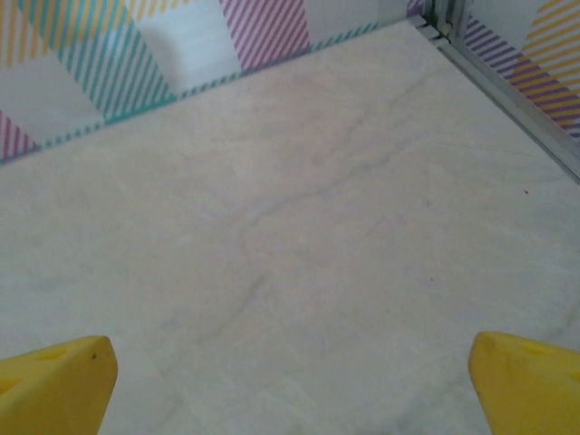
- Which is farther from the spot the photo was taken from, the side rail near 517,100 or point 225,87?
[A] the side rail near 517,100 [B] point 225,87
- B
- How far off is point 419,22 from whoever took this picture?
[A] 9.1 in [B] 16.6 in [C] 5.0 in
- B
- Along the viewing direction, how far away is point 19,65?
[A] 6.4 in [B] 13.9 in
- B
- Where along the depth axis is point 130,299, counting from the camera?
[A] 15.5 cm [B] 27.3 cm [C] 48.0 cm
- B
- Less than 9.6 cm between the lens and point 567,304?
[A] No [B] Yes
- A
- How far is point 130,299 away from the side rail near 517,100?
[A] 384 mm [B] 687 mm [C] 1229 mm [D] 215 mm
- A
